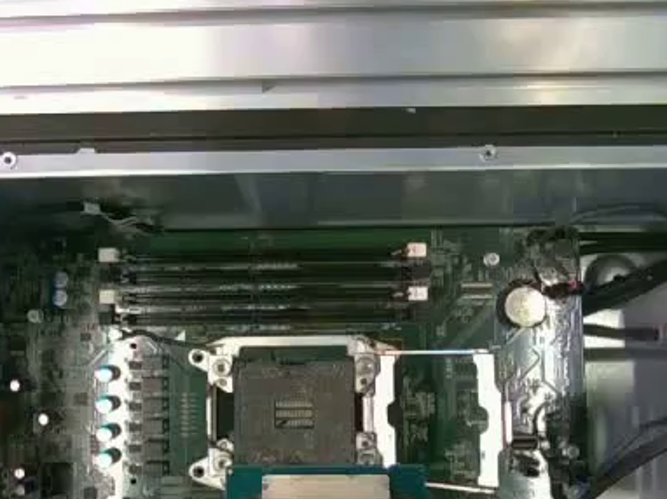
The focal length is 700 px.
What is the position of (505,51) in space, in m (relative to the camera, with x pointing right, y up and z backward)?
(0.093, 0.107, -0.389)

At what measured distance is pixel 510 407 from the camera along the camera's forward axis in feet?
1.122

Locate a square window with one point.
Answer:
[486,412]

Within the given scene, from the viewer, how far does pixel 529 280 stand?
0.348 m

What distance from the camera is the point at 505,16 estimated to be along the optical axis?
39.2cm

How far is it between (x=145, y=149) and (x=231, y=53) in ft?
0.664

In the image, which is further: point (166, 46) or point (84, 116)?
point (166, 46)

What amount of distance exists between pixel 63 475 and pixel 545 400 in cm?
23.9

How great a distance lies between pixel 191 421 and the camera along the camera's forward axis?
332mm

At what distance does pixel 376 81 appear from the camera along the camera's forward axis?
0.385 m

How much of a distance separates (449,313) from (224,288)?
0.112 m

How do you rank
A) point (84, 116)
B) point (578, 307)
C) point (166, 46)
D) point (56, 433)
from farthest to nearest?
point (166, 46) > point (578, 307) > point (56, 433) > point (84, 116)

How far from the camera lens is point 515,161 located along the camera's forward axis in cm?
20.4

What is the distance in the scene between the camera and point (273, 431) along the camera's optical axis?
329 mm

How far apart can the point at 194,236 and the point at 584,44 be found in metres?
0.234

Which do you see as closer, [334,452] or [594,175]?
[594,175]

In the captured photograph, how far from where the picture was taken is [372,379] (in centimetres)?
33.5

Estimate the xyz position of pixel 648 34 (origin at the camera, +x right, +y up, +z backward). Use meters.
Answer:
(0.170, 0.116, -0.392)
